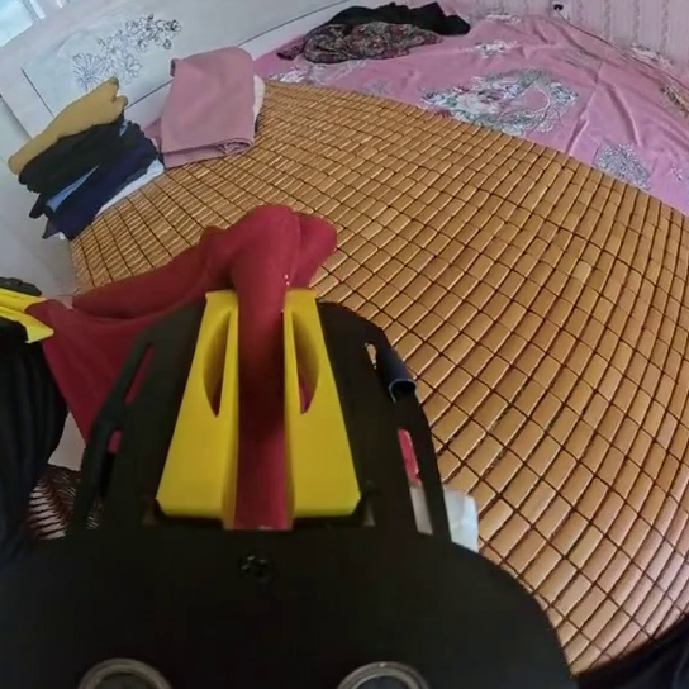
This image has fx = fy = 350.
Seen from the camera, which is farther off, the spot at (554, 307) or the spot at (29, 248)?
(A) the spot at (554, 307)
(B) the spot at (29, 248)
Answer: B
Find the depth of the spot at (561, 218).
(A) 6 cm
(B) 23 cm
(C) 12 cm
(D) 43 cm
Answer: D
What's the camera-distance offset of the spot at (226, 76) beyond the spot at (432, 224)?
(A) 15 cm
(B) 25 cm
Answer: A
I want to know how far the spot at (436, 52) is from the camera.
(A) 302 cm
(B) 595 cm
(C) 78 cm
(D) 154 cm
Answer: C
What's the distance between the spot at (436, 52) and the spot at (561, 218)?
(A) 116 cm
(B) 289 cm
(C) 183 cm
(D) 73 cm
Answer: D
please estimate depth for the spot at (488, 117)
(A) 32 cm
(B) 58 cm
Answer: B
